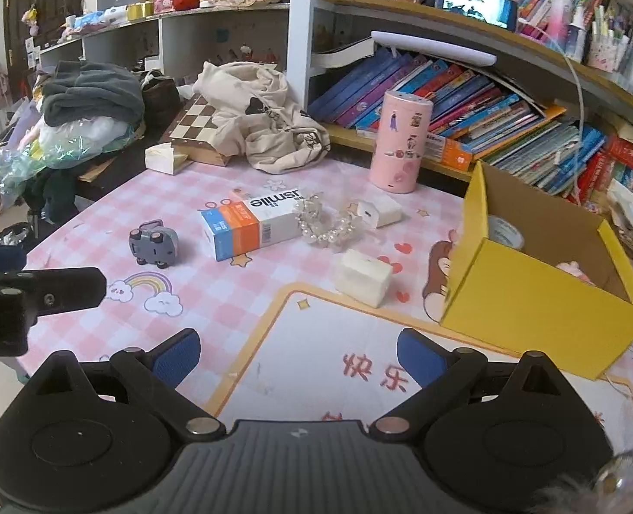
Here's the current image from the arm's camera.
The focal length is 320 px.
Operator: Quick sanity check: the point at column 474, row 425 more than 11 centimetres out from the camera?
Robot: No.
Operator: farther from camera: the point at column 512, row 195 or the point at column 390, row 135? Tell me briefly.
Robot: Farther: the point at column 390, row 135
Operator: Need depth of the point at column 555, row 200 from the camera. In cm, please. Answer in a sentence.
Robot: It's about 37.2 centimetres away.
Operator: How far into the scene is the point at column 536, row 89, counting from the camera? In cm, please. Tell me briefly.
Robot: 51.1 centimetres or so.
